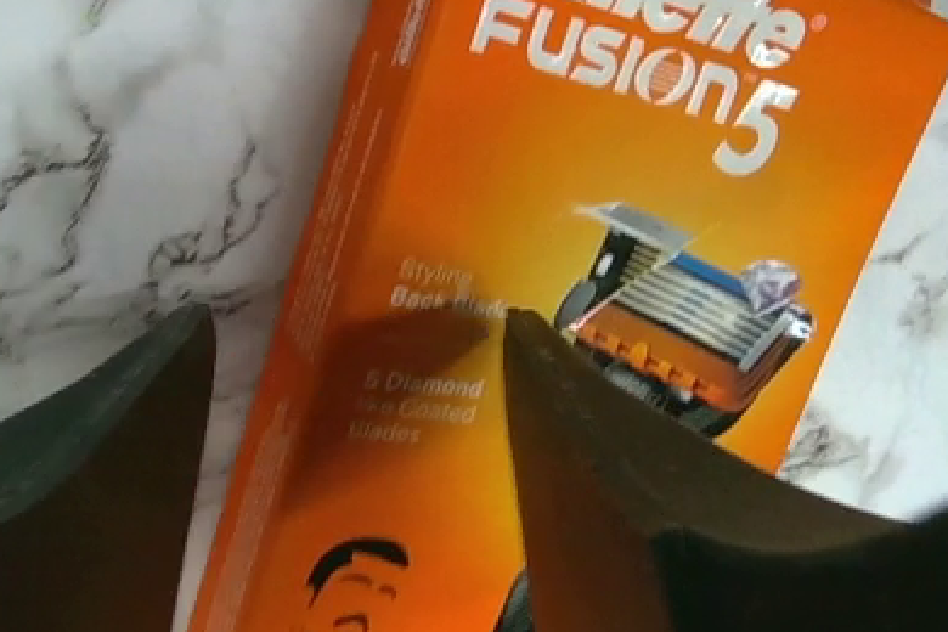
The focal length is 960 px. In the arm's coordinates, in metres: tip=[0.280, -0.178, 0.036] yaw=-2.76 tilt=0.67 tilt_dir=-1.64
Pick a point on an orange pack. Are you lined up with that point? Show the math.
Orange pack: pixel (647, 79)
Where the gripper would land, going straight down: (357, 333)
Gap right in the picture ≈ 0.049 m
Gap up in the picture ≈ 0.038 m
Picture right, in the arm's axes = (cos(yaw), sin(yaw)) = (cos(-2.76), sin(-2.76)) = (-0.928, -0.372)
Picture up, in the arm's axes = (-sin(yaw), cos(yaw)) = (0.372, -0.928)
Move = gap right × picture right + gap up × picture up = 0.049 × (-0.928, -0.372) + 0.038 × (0.372, -0.928) = (-0.031, -0.053) m
Goal = tip + move = (0.280, -0.178) + (-0.031, -0.053) = (0.249, -0.231) m
Length of the move = √((-0.031)² + (-0.053)²) = 0.061 m
Lined up (within 0.02 m)? 0.061 ≥ 0.02, so no
